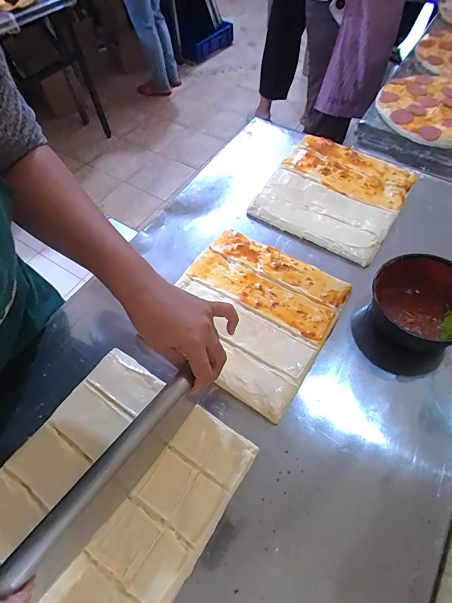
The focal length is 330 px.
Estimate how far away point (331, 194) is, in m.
0.63
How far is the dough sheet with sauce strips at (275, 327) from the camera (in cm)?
51.5
